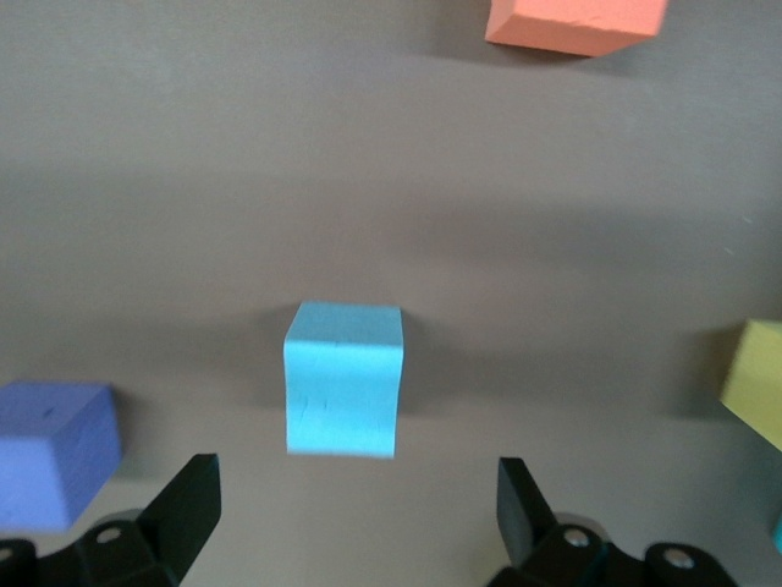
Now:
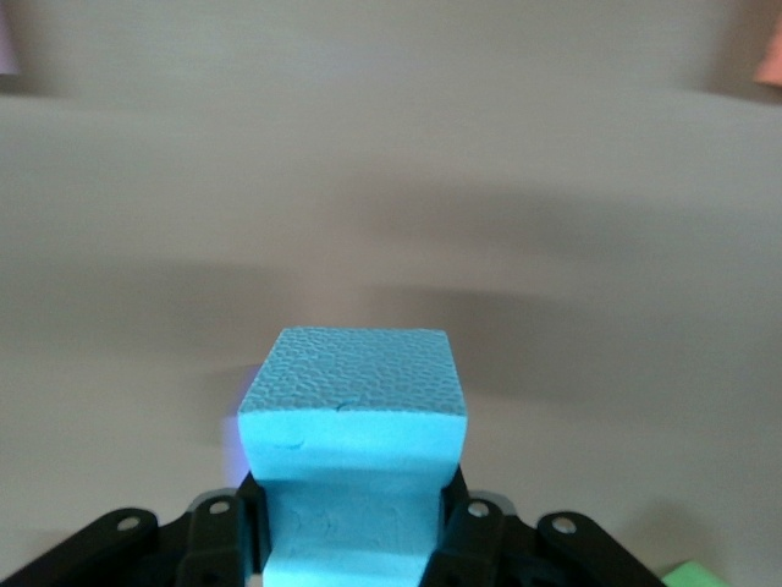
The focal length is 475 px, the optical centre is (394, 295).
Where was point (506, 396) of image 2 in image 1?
hidden
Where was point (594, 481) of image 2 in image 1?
[411, 495]
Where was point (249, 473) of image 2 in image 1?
on the gripper
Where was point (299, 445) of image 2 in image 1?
moved
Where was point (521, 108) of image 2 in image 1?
[232, 84]
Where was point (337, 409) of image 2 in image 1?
moved
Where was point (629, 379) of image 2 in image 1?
[423, 380]
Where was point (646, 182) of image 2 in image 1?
[390, 158]
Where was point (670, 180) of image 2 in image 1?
[416, 154]
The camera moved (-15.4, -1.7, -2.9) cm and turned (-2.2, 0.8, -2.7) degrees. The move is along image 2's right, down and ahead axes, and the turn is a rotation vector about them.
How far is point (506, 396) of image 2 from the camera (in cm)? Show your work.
In image 1: hidden, so can't triangulate
Depth ≈ 33.6 cm
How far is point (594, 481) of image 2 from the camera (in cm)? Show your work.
In image 1: (411, 495)
Lens distortion: small
Without the rotation = (411, 495) rotated by (2.2, -0.8, 2.7) degrees = (395, 474)
Shift in x = 395 − 594 = -199 px
Pixels from centre = 395 − 394 = 1 px
Depth = (focal length × move right − pixels from centre × move ahead) / shift = (475 × (-15.4) − 1 × (-2.9)) / (-199) = (-7315 − (-2.9)) / (-199) = -7312.1 / (-199) = 36.7 cm
